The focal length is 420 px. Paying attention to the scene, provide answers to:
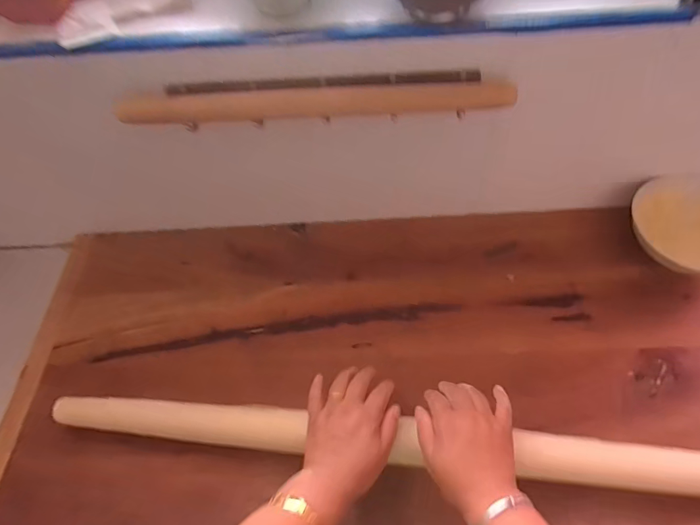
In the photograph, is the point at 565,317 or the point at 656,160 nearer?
the point at 565,317

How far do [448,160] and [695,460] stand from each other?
58.2 centimetres

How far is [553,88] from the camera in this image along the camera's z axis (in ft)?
2.296

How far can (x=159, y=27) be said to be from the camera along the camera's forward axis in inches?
18.41

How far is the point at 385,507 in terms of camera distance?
46.5 centimetres

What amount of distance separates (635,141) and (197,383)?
0.768m

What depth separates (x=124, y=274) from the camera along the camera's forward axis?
2.164 ft

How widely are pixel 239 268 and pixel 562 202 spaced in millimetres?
580

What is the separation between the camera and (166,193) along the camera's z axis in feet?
4.325

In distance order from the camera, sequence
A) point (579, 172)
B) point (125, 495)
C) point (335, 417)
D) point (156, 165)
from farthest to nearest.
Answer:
point (156, 165)
point (579, 172)
point (125, 495)
point (335, 417)

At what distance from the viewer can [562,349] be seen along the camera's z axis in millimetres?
538

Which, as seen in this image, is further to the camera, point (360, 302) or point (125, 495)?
point (360, 302)

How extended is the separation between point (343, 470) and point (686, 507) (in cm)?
37.0

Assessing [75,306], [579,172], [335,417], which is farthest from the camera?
[579,172]

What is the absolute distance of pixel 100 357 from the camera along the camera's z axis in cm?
58.9

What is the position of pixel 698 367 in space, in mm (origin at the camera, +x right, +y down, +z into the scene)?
(441, 133, 498)

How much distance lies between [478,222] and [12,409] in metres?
0.673

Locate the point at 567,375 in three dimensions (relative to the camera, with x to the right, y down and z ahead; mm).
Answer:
(283, 147, 524)

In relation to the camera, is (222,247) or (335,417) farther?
(222,247)

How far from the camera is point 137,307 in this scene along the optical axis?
620mm

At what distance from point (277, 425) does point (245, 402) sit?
0.173ft

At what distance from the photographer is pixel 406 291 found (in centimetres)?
60.4

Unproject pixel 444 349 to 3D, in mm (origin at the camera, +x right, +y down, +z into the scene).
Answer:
(128, 118, 557)
